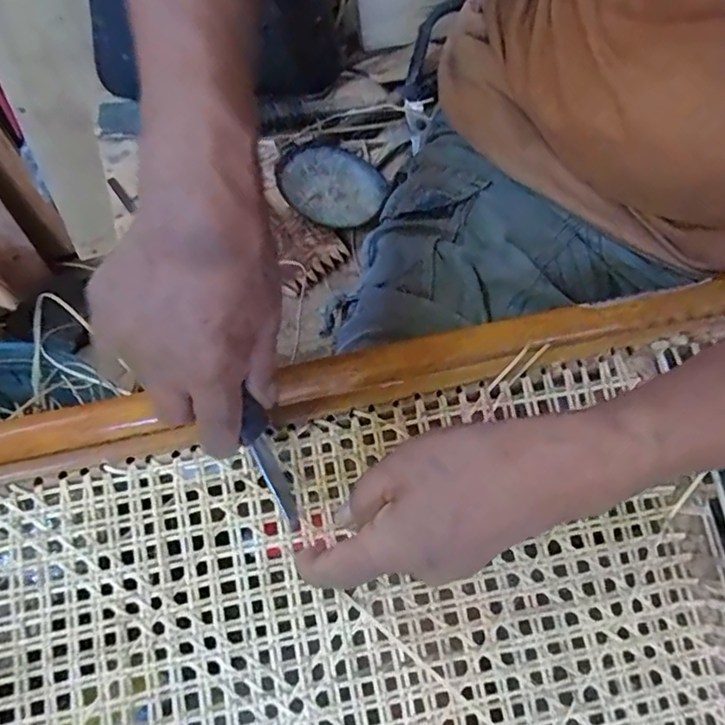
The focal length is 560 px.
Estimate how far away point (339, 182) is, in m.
0.513
